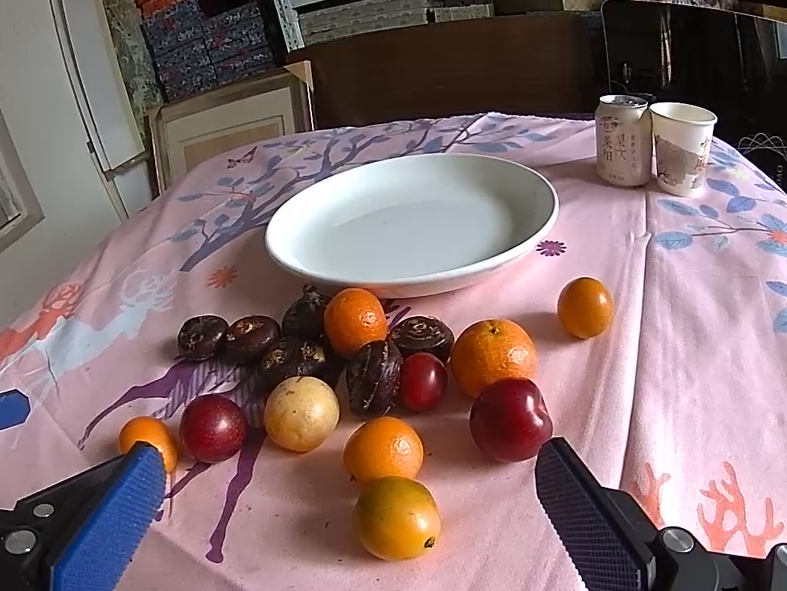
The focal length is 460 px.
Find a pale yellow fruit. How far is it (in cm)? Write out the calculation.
Pixel: (302, 413)
Edge pixels: (273, 441), (328, 385)
Apparent span = sqrt((328 - 273)**2 + (441 - 385)**2) = 78 px
Real span ~ 4.3 cm
Depth = focal length * real span / apparent span = 460 * 4.3 / 78 = 25.4 cm
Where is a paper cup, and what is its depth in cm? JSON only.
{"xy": [680, 126], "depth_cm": 32.5}
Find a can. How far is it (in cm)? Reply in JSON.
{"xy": [622, 116], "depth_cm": 37.1}
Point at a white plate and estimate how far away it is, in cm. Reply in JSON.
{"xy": [414, 224], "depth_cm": 41.9}
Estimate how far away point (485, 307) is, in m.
0.31
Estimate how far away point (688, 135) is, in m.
0.33
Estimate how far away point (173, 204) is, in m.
0.62
